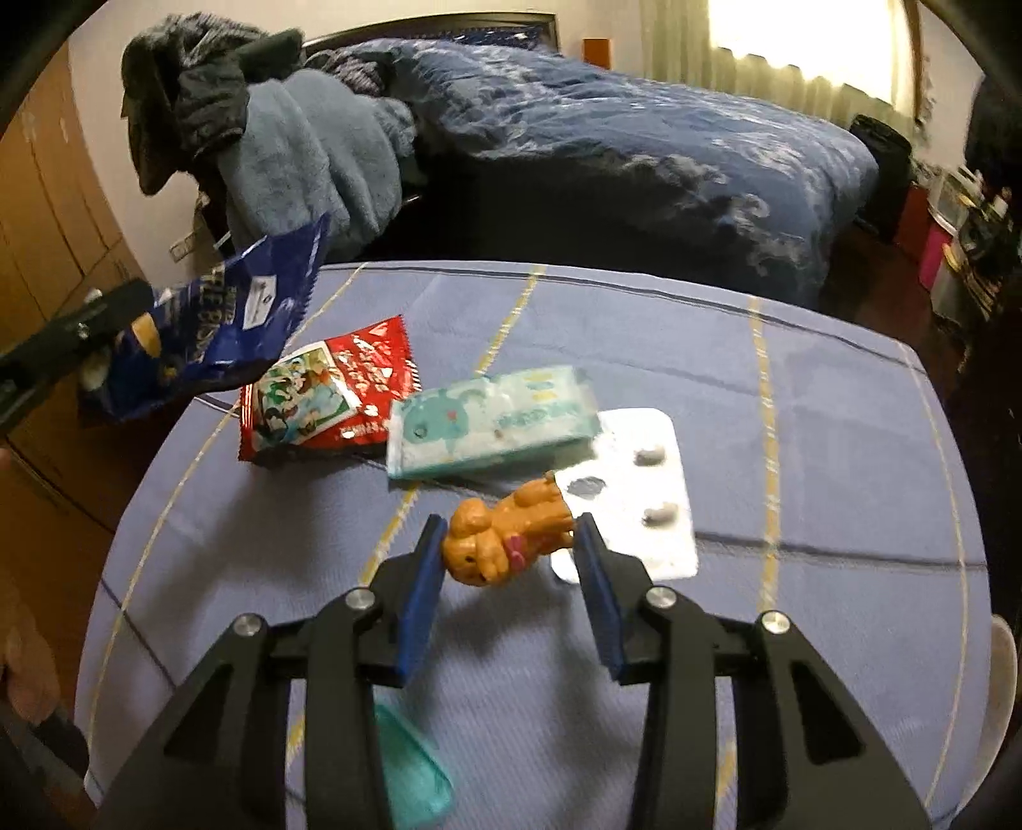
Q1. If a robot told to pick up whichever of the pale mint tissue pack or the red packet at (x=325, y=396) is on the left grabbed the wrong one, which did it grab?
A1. the pale mint tissue pack

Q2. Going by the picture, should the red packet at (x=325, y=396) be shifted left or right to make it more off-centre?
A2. left

